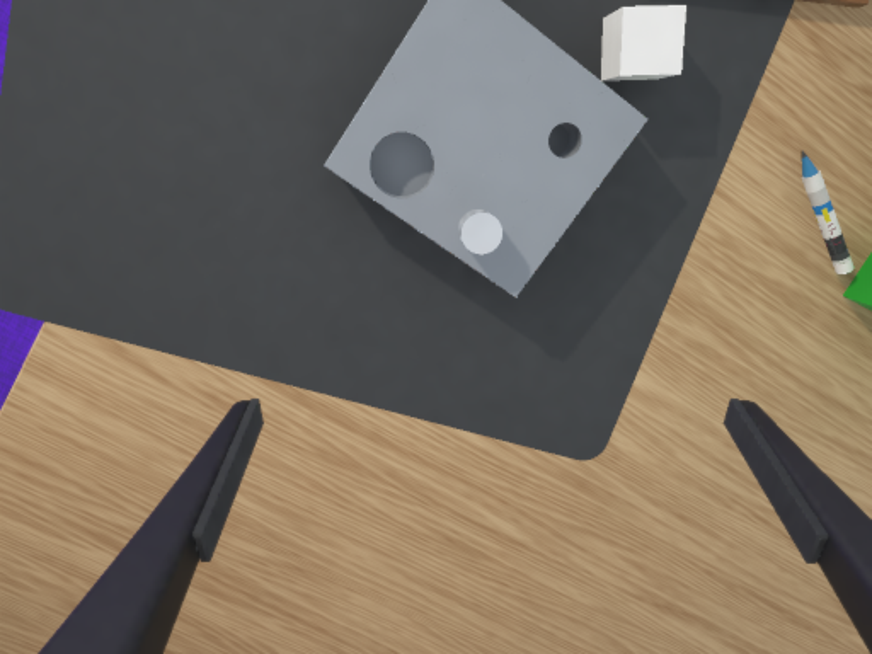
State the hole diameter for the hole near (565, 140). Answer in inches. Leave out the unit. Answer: 0.7
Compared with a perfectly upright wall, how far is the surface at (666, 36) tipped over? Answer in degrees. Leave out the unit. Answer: 90
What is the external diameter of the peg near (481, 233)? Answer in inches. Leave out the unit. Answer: 0.9
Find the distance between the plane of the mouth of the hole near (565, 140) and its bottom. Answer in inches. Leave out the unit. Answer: 1.1
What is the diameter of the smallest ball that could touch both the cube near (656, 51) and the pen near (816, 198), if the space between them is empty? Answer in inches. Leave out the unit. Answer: 4.0
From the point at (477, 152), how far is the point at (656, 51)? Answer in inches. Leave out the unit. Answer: 4.3
